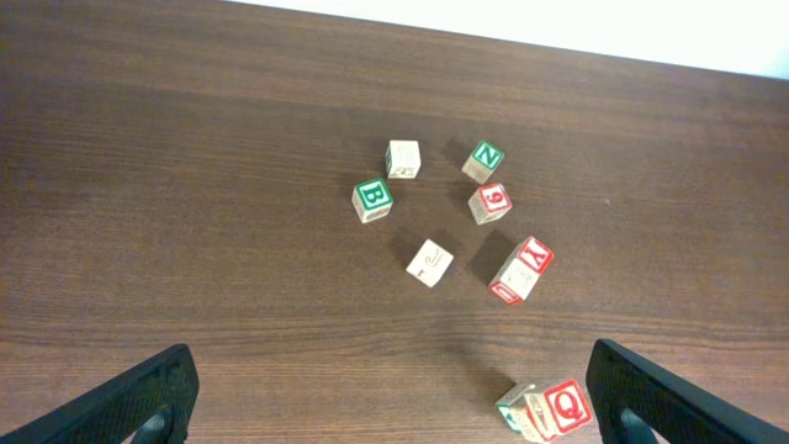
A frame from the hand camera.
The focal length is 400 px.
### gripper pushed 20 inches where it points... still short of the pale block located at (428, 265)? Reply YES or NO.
NO.

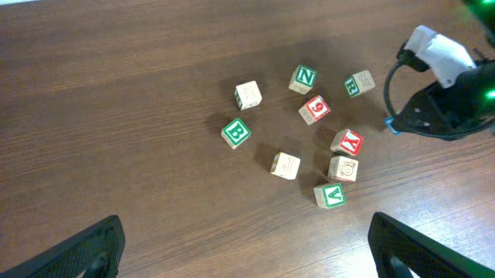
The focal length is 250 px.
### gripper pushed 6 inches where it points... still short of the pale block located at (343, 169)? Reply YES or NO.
YES.

